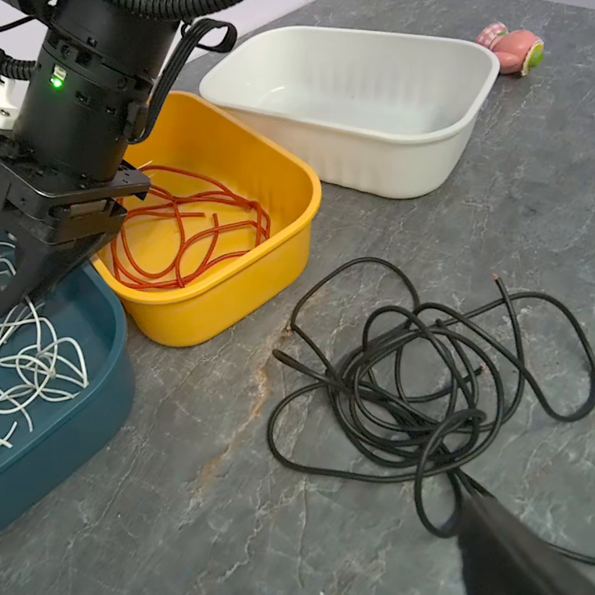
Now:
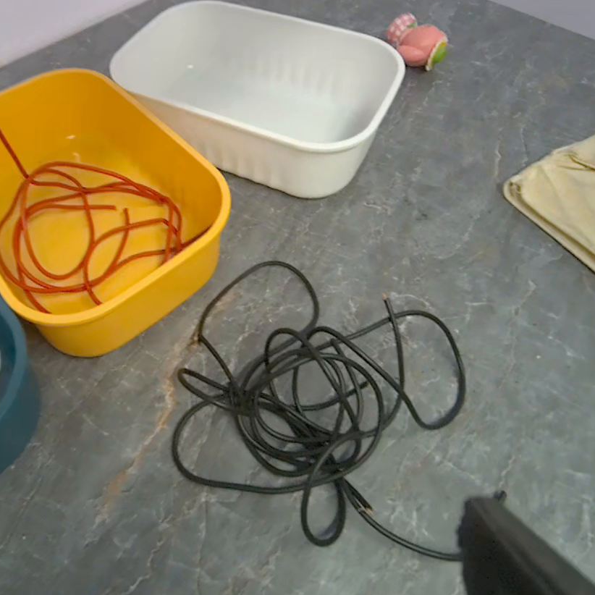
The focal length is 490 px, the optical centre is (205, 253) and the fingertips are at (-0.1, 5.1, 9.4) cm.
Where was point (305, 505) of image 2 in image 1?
[419, 497]
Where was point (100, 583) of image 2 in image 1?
[196, 566]
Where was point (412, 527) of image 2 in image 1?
[548, 529]
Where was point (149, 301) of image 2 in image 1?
[240, 291]
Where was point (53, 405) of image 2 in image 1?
[146, 392]
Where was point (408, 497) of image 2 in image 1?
[539, 497]
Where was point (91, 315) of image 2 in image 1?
[185, 293]
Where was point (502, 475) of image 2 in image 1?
out of view
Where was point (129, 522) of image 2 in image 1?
[225, 507]
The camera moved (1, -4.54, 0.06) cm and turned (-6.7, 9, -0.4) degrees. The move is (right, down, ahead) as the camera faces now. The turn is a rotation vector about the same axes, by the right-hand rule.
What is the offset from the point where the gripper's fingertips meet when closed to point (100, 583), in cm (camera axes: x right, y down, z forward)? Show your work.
In image 1: (196, 566)
Lens distortion: small
With the camera's turn undone = (196, 566) rotated by (6.7, -9, 0.4) degrees = (119, 494)
Shift in y = 494 - 583 = -89 px
Pixels from centre = 494 - 253 = 241 px
Depth = (focal length * move down - pixels from centre * move ahead) / shift = (490 * (-4.54) - 241 * 0.06) / (-89) = (-2224.6 - 14.46) / (-89) = -2239.06 / (-89) = 25.2 cm
Right of the camera ~ -5.4 cm
Down from the camera ~ 16.0 cm
From the fingertips = (right, down, depth) - fingertips = (-5.4, 16.0, 25.2) - (-0.1, 5.1, 9.4) = (-5.3, 10.9, 15.8) cm
Is that point where the fingertips would close? no
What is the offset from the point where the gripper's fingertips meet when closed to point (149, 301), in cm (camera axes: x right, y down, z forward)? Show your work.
In image 1: (240, 291)
Lens distortion: small
With the camera's turn undone = (240, 291) rotated by (6.7, -9, 0.4) degrees = (163, 233)
Shift in y = 233 - 301 = -68 px
Pixels from centre = 233 - 253 = -20 px
Depth = (focal length * move down - pixels from centre * move ahead) / shift = (490 * (-4.54) - (-20) * 0.06) / (-68) = (-2224.6 - (-1.2)) / (-68) = -2223.4 / (-68) = 32.7 cm
Right of the camera ~ -3.8 cm
Down from the camera ~ 3.0 cm
From the fingertips = (right, down, depth) - fingertips = (-3.8, 3.0, 32.7) - (-0.1, 5.1, 9.4) = (-3.7, -2.1, 23.3) cm
Is that point where the fingertips would close? no
